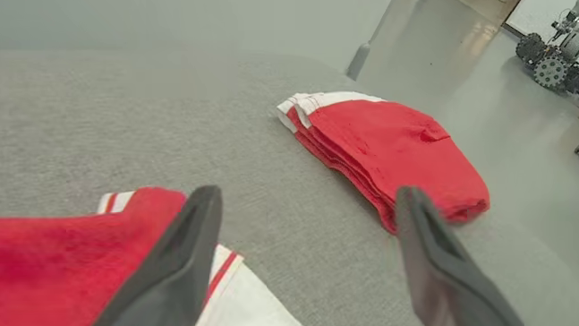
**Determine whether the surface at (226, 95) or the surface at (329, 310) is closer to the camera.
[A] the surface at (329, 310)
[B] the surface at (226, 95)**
[A]

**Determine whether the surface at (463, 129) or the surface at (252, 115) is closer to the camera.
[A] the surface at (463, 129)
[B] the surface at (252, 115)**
[B]

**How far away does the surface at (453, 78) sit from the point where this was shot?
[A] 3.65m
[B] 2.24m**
[B]

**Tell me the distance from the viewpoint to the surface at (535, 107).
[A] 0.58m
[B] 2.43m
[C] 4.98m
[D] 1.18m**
[B]

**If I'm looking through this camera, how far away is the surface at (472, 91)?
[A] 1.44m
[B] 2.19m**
[B]

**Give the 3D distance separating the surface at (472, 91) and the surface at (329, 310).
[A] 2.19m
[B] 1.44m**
[A]

